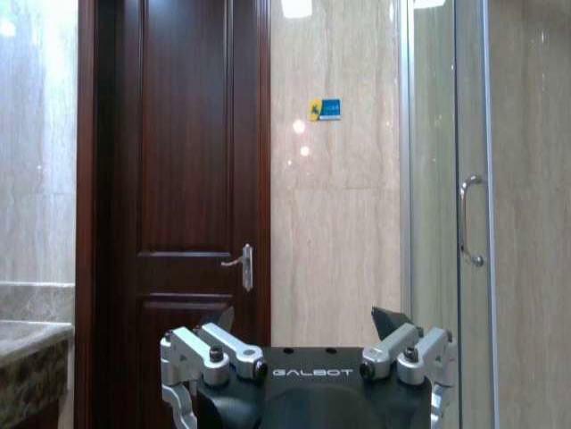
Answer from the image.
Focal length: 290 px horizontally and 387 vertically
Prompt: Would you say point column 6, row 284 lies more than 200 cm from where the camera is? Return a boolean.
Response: false

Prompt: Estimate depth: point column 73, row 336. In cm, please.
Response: around 119.7 cm

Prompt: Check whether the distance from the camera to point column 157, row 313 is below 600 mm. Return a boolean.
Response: false

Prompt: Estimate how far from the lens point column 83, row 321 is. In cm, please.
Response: around 119.6 cm

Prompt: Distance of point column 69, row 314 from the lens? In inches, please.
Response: around 47.3 in

